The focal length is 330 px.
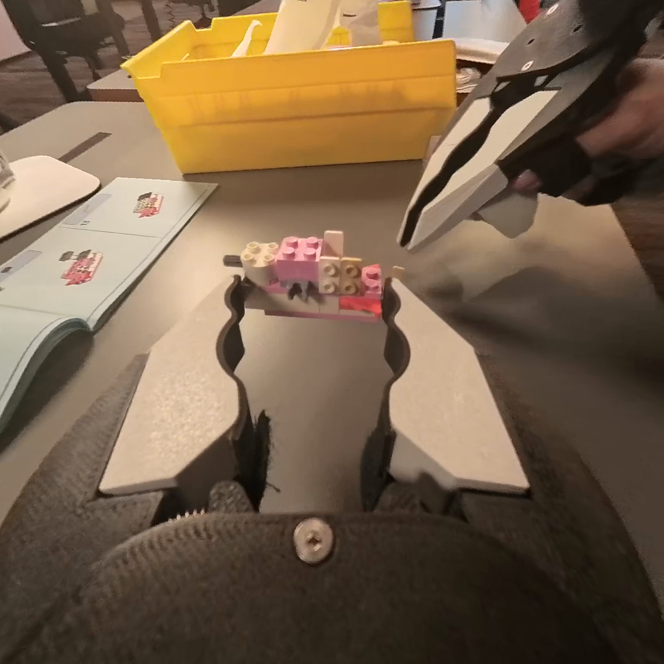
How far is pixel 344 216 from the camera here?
291mm

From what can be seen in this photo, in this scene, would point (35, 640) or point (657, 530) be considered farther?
point (657, 530)

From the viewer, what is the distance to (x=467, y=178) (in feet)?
0.59

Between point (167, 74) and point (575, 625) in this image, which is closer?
point (575, 625)

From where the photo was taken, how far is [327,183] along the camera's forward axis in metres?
0.33

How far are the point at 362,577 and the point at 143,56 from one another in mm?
422

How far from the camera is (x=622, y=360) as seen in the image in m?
0.20

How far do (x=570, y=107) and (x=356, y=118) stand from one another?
0.20m

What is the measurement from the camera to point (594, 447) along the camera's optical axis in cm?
16.7

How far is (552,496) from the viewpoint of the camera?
6.4 cm

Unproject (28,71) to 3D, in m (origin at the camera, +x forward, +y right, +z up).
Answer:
(3.265, -3.274, 2.812)

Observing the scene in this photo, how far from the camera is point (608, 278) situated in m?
0.23

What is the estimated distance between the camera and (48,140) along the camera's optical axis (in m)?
0.43

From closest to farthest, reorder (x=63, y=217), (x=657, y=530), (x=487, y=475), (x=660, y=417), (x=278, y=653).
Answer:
1. (x=278, y=653)
2. (x=487, y=475)
3. (x=657, y=530)
4. (x=660, y=417)
5. (x=63, y=217)

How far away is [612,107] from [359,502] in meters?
0.23

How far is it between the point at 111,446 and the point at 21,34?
3006 mm

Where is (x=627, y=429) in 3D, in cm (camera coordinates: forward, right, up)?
(17.2, 14.3, -4.6)

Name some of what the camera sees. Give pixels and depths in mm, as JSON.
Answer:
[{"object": "open pale-blue instruction booklet", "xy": [50, 286], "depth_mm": 243}, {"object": "grey table", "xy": [307, 200], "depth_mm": 309}]
